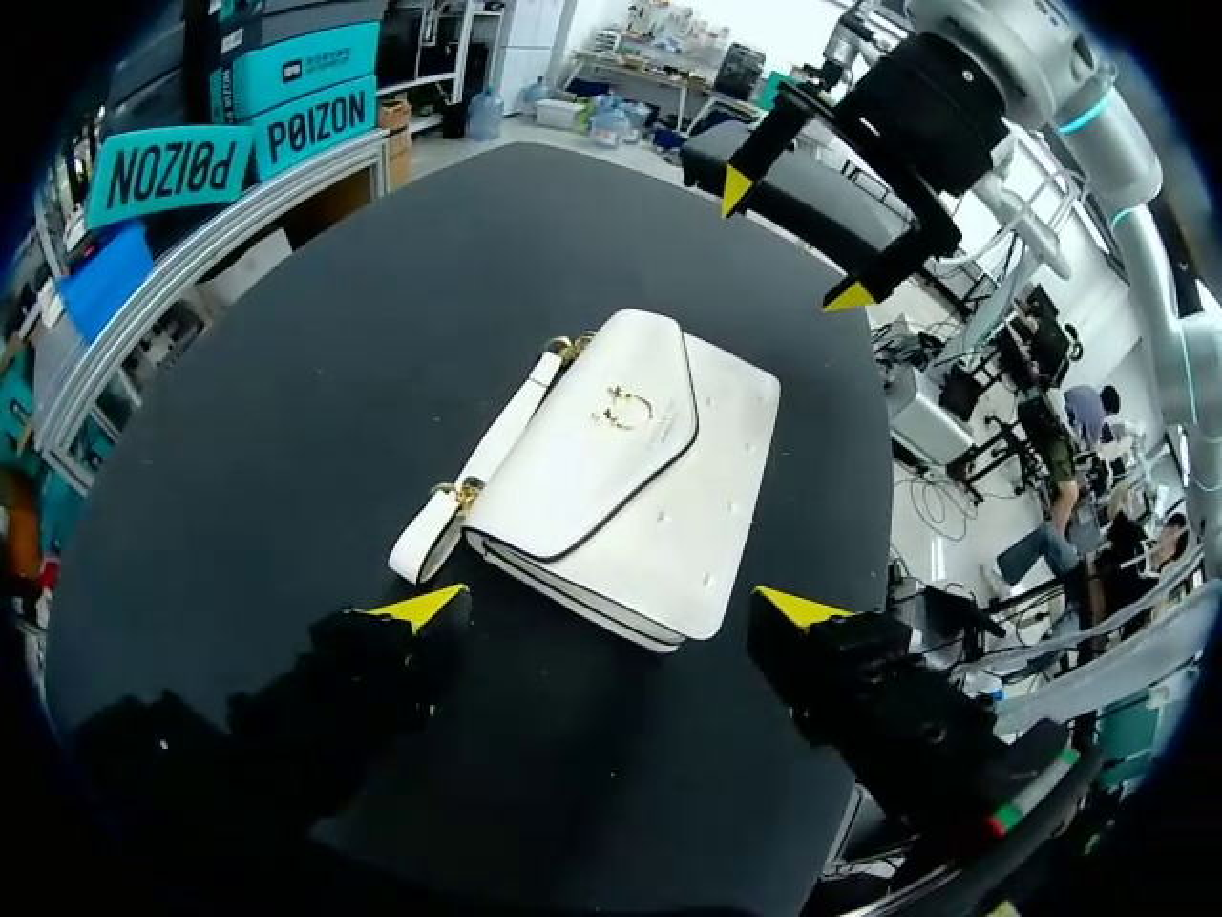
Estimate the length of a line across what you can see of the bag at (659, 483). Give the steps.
Real size ≈ 17.8 cm
Edge pixels: (486, 434), (753, 510)
Size in pixels = √((753 − 486)² + (510 − 434)²) = 278 px
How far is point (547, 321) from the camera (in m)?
0.34
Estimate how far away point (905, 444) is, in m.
1.58
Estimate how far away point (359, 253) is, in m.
0.34
